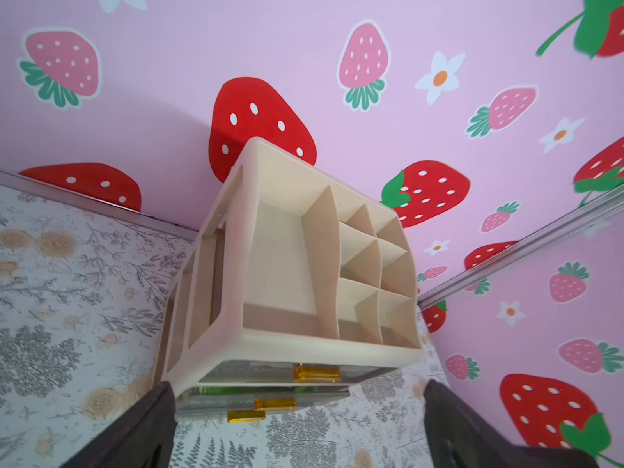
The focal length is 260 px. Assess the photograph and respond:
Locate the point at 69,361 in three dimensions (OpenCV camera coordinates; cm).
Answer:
(-27.4, 13.5, 28.1)

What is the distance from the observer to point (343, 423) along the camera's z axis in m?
0.452

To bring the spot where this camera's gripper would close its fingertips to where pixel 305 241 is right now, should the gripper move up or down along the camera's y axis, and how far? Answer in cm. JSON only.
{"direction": "up", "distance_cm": 4.5}

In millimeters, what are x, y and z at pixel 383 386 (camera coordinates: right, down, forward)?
(154, 307, 558)

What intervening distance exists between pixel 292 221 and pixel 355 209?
75mm

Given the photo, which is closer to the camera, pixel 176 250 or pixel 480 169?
pixel 176 250

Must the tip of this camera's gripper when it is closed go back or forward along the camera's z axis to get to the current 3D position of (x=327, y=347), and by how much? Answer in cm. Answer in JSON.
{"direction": "forward", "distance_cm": 10.0}

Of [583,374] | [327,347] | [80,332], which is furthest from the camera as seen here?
[583,374]

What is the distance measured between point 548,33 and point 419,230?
0.358m

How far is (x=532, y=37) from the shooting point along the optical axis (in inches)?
14.36

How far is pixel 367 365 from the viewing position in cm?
24.4

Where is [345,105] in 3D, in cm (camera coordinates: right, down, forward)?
(4.7, -17.3, 38.5)

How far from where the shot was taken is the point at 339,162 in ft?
1.472

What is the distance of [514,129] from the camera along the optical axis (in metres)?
0.465

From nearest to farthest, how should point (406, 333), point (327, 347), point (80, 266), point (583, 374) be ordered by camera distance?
point (327, 347) < point (406, 333) < point (80, 266) < point (583, 374)

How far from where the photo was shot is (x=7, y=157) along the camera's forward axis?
34.8 centimetres

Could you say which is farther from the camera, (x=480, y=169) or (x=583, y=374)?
(x=583, y=374)

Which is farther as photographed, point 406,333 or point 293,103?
point 293,103

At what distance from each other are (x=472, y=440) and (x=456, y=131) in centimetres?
47.9

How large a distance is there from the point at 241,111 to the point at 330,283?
26.6 cm

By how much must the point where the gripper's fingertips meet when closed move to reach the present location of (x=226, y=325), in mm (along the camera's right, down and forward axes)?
(-51, 1, 69)

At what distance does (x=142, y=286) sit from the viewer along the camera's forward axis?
369 mm

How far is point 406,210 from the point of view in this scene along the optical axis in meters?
0.569

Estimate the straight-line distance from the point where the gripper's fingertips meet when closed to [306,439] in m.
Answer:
0.379

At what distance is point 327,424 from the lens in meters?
0.428

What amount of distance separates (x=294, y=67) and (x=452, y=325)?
0.807m

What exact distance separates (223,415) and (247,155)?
31.3cm
